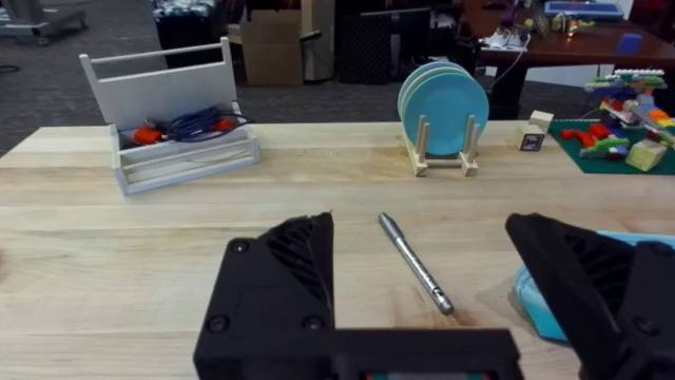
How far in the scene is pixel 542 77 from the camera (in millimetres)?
3156

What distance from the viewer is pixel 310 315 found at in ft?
0.350

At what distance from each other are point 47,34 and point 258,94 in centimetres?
356.0

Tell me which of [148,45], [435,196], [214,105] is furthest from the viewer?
[148,45]

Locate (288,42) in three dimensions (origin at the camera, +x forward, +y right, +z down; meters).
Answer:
(3.025, -0.362, -1.188)

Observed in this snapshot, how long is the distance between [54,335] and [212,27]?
3134 mm

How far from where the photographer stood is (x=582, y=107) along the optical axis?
2.784 m

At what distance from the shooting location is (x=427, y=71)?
1.720 ft

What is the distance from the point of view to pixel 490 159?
558 mm

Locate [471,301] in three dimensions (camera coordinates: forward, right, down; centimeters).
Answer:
(35.8, 12.8, 10.0)

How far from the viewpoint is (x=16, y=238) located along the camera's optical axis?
0.433 m

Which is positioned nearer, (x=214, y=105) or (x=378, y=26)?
(x=214, y=105)

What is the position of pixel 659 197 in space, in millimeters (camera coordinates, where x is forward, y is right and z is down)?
(481, 408, 5)

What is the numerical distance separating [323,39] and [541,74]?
5.942 ft

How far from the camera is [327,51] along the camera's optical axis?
3.227 m

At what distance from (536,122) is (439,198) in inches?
9.90

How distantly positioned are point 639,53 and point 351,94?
2.011m

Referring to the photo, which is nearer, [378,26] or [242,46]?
[378,26]

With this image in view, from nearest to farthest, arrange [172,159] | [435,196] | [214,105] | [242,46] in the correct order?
1. [435,196]
2. [172,159]
3. [214,105]
4. [242,46]

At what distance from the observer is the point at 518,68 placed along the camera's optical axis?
1.396 m

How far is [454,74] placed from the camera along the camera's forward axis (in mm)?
502

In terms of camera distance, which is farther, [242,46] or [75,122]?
[242,46]

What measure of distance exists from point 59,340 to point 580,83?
12.022 feet
